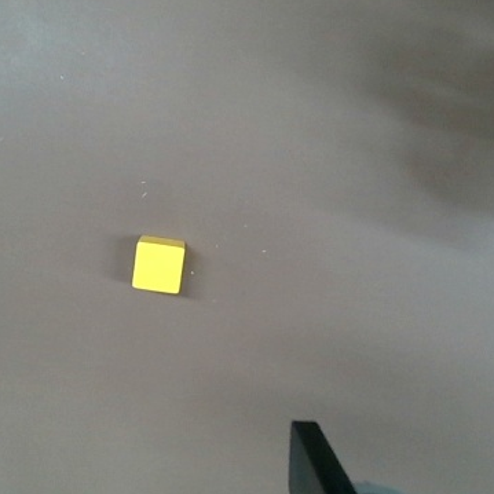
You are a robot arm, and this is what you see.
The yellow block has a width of 49 mm.
